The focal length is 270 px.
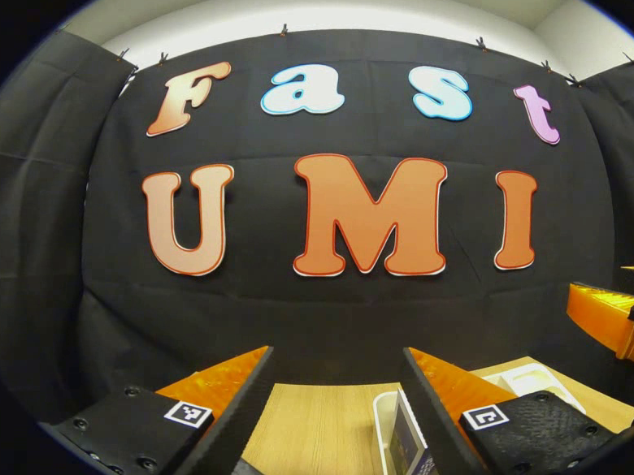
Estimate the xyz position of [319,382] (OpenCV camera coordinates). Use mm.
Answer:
(-1, 489, 663)

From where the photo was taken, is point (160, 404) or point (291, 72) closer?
point (160, 404)

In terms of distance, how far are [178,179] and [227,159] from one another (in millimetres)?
170

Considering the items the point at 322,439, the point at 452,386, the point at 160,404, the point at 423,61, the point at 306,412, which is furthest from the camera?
the point at 423,61

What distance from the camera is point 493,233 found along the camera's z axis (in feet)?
1.972

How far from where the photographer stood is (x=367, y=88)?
2.088 ft

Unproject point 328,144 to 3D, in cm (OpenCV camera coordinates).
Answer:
(2.7, -27.7, 64.0)

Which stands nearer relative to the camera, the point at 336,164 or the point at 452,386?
the point at 452,386

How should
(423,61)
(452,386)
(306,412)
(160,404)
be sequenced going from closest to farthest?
(160,404) → (452,386) → (306,412) → (423,61)

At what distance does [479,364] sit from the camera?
0.606m

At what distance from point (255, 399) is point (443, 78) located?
943 millimetres

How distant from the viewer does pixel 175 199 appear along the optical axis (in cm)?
67.9

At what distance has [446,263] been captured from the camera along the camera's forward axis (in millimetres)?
612

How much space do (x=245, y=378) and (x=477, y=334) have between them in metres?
0.753

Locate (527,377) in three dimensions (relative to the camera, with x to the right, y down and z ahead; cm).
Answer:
(39.9, 31.1, 30.5)

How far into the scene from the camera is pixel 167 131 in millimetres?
689

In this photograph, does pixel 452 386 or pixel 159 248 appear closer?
pixel 452 386

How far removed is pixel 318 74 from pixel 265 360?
0.830 m

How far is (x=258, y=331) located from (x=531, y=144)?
109.6 centimetres

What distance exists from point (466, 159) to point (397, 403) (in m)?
0.691

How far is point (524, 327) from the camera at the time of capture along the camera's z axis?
0.590 metres

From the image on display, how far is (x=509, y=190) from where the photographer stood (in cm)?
59.6

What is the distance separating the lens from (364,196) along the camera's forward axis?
0.622 m
